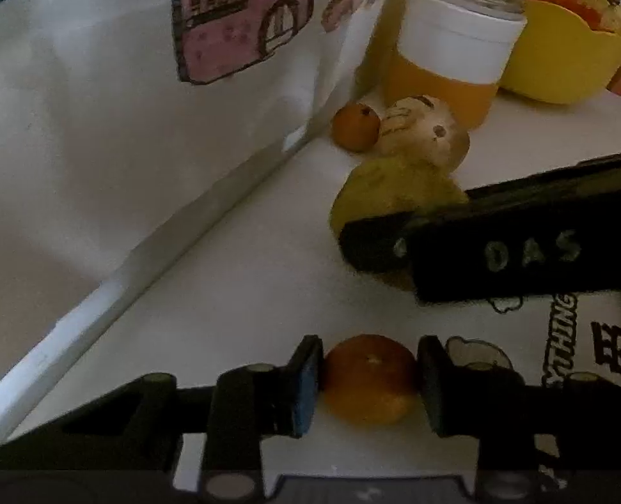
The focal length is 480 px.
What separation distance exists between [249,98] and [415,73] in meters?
0.15

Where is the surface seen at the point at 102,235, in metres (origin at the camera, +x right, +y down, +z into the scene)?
(-0.059, -0.004, 0.126)

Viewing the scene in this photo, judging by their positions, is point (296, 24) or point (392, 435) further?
point (296, 24)

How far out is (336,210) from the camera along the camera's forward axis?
179 millimetres

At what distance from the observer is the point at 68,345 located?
154mm

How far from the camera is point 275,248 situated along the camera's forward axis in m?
0.21

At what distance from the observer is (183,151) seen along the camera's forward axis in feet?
0.51

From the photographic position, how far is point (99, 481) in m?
0.06

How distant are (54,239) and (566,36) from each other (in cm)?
36.0

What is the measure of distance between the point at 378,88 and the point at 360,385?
0.26 metres

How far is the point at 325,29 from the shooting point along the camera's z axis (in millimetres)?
196

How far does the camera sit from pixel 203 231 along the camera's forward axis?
0.695 ft

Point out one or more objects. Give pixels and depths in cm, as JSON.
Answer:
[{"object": "white tabletop", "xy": [249, 274], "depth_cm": 19.9}, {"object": "orange", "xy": [370, 377], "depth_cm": 13.4}]

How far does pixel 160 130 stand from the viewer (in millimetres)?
142

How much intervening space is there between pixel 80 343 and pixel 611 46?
1.335 feet

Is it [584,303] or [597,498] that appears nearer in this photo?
[597,498]

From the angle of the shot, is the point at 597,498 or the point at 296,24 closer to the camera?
the point at 597,498

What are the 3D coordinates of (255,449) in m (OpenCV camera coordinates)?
(-0.010, 0.033, 0.075)
